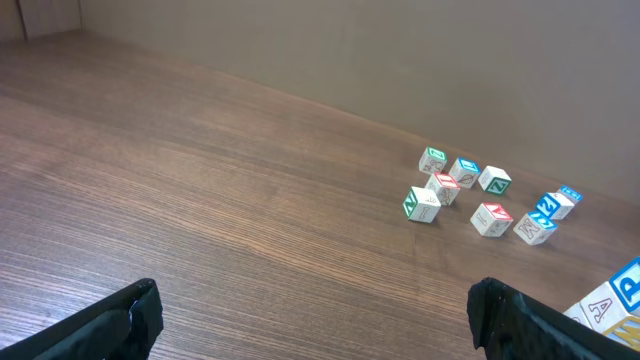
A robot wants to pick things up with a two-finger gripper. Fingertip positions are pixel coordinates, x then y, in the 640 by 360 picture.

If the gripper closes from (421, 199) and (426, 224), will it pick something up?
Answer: Yes

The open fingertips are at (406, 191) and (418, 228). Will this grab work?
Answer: Yes

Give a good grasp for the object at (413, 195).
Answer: [[389, 207], [445, 215]]

